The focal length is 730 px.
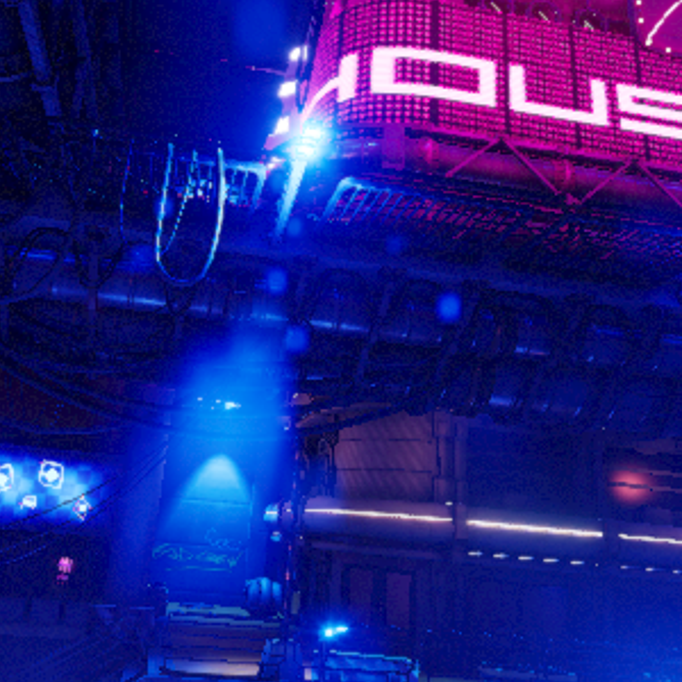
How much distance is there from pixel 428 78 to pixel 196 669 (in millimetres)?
20912

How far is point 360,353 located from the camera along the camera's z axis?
1384cm

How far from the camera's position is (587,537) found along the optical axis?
25.0 metres

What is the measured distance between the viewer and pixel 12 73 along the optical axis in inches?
416

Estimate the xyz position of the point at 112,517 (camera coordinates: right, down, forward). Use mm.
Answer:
(-8985, 6655, 28726)

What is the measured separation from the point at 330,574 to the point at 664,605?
1113cm

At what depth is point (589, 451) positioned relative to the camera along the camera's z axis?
1049 inches

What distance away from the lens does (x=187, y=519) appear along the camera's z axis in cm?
3571

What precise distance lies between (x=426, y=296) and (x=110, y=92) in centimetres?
1072

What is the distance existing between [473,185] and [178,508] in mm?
26891

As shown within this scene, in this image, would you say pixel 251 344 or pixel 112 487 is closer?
pixel 251 344

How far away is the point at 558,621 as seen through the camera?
83.7 feet

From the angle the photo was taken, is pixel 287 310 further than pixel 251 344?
No

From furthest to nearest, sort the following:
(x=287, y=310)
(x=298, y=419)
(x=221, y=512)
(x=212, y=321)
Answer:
(x=221, y=512)
(x=298, y=419)
(x=212, y=321)
(x=287, y=310)

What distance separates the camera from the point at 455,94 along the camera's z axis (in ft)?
88.4

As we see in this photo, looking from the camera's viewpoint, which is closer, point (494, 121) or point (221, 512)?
point (494, 121)

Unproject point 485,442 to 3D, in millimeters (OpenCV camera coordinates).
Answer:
(4864, 3294, 26281)

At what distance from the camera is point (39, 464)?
28.5 m

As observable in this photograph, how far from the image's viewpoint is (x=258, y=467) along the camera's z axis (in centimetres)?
3652

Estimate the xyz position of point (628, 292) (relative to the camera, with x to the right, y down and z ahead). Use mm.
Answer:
(5077, -971, 13425)

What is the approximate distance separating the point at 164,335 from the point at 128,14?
805 centimetres

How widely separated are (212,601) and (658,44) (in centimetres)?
3135

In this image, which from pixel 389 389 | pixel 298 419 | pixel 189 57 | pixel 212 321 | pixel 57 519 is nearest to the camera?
pixel 212 321
